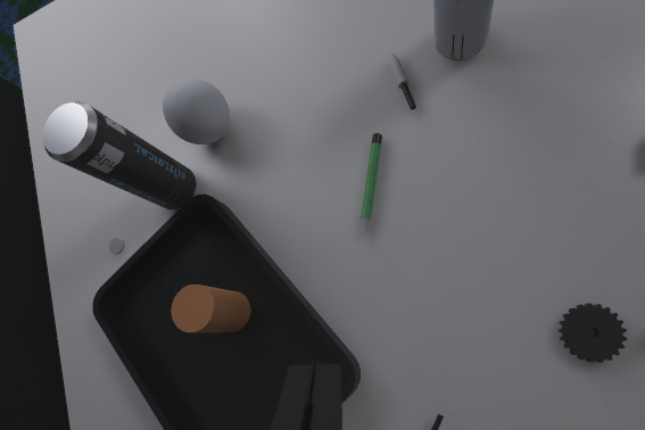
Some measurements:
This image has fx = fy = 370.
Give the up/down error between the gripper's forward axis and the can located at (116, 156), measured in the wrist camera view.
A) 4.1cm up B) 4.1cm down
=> A
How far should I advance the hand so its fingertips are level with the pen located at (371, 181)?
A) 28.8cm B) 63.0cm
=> A
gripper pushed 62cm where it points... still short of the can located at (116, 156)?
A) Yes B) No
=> B
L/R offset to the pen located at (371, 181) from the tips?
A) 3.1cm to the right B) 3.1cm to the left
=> A
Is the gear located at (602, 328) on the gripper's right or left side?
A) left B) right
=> B
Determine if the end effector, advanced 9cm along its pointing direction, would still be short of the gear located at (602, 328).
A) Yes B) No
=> A
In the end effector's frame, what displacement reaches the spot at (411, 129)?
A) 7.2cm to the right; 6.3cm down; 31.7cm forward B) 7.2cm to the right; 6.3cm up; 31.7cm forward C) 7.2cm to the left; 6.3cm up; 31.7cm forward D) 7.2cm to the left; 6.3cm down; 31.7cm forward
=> B
